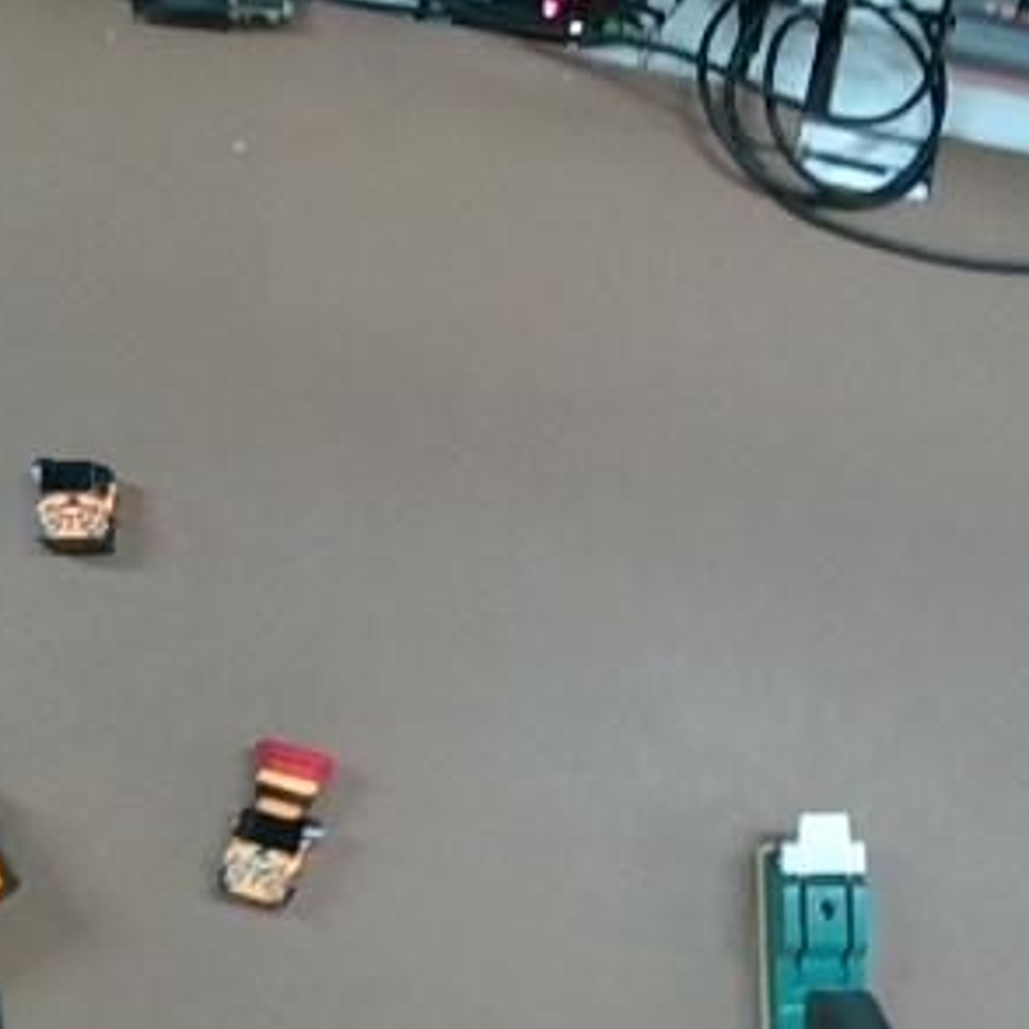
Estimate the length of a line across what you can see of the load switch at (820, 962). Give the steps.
Real span: about 5.0 cm
Opposite edges: (757, 962), (866, 962)
Span in pixels = 866 - 757 = 109 px
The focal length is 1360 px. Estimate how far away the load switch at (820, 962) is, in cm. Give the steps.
Distance from the camera = focal length * real span / span in pixels = 1360 * 5.0 / 109 = 62.4 cm
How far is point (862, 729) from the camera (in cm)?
69.3
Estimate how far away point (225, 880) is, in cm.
63.9
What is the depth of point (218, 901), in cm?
66.1
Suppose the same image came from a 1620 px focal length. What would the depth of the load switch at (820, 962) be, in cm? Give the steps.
Distance from the camera = focal length * real span / span in pixels = 1620 * 5.0 / 109 = 74.3 cm
